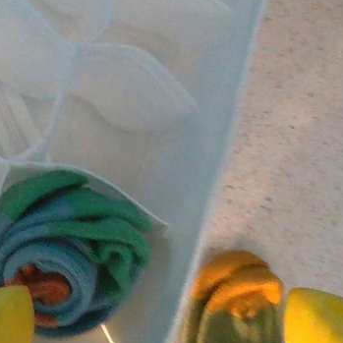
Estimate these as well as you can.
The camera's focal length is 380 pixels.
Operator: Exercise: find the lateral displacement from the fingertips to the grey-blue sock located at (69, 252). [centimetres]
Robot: Left 3.6 centimetres.
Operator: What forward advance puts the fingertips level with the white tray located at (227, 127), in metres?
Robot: 0.108 metres.
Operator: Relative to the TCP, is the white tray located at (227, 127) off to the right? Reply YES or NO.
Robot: YES.
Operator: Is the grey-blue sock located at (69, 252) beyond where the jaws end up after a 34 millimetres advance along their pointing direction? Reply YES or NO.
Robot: YES.
